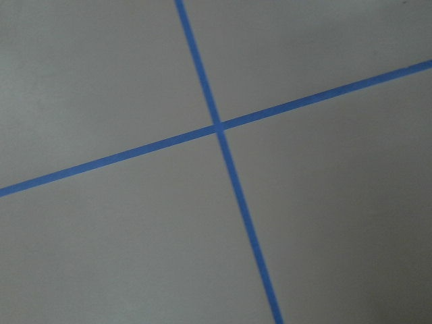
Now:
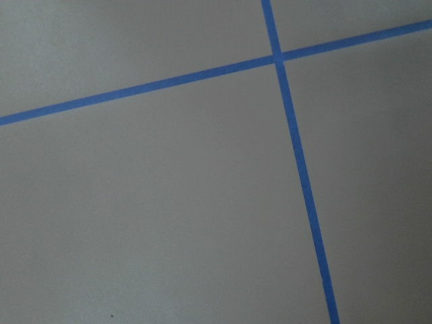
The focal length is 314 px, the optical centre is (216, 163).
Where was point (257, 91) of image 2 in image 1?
[202, 159]
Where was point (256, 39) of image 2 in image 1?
[197, 111]
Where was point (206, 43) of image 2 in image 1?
[151, 118]
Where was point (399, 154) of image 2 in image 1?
[338, 208]
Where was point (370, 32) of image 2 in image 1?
[301, 98]
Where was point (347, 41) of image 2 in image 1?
[280, 108]
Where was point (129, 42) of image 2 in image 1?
[80, 121]
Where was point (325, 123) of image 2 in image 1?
[267, 185]
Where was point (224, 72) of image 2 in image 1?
[170, 144]
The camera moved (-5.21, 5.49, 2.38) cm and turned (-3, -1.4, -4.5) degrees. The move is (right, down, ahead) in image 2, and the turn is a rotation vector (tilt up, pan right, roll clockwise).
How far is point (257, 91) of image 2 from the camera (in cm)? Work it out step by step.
In image 1: (202, 159)
Lens distortion: small
Corrected for the turn = (202, 159) rotated by (3, 1.4, 4.5) degrees = (211, 142)
Disparity in y = 142 - 91 = 51 px
Pixels from centre = 142 - 163 = -21 px
Depth = (focal length * move down - pixels from centre * move ahead) / disparity = (314 * 5.49 - (-21) * 2.38) / 51 = (1723.86 - (-49.98)) / 51 = 1773.84 / 51 = 34.8 cm
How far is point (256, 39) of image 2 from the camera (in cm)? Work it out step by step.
In image 1: (197, 111)
Lens distortion: small
Corrected for the turn = (197, 111) rotated by (3, 1.4, 4.5) degrees = (209, 93)
Disparity in y = 93 - 39 = 54 px
Pixels from centre = 93 - 163 = -70 px
Depth = (focal length * move down - pixels from centre * move ahead) / disparity = (314 * 5.49 - (-70) * 2.38) / 54 = (1723.86 - (-166.6)) / 54 = 1890.46 / 54 = 35.0 cm
